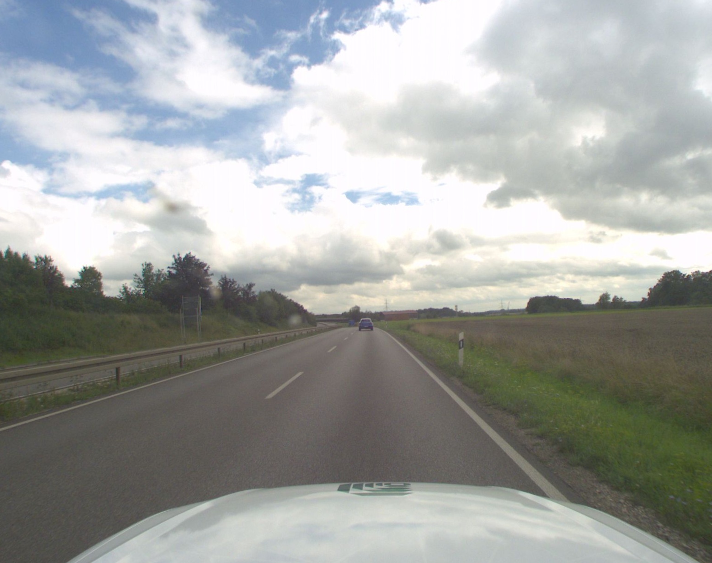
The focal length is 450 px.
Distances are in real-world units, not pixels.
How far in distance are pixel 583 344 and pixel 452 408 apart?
10243 millimetres

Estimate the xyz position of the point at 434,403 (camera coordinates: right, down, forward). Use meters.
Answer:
(1.36, 2.08, 7.55)

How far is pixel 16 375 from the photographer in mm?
8324

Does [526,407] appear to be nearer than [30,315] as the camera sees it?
Yes

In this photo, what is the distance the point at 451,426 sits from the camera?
5942 mm

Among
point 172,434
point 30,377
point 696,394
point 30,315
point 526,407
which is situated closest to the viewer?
point 172,434

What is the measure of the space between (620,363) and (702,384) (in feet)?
10.0

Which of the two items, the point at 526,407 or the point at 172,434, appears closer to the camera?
the point at 172,434

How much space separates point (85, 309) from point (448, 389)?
49440 millimetres

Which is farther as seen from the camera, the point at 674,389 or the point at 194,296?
the point at 194,296

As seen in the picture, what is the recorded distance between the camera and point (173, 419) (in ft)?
22.9

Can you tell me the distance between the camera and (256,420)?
6.68 metres

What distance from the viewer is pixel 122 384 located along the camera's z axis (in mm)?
11679

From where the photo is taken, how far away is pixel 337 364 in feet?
47.0

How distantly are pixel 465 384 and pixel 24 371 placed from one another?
879 centimetres

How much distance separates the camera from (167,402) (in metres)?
8.58

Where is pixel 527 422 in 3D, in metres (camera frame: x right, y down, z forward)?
(2.36, 1.92, 5.97)

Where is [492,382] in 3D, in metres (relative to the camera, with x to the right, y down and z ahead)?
(2.81, 2.06, 9.03)

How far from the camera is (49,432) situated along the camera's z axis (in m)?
6.45

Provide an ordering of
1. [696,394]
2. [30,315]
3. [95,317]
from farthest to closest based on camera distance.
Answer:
[95,317] > [30,315] > [696,394]

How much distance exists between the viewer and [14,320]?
111 ft

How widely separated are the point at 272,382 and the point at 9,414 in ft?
16.3

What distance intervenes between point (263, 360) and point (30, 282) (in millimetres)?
40232
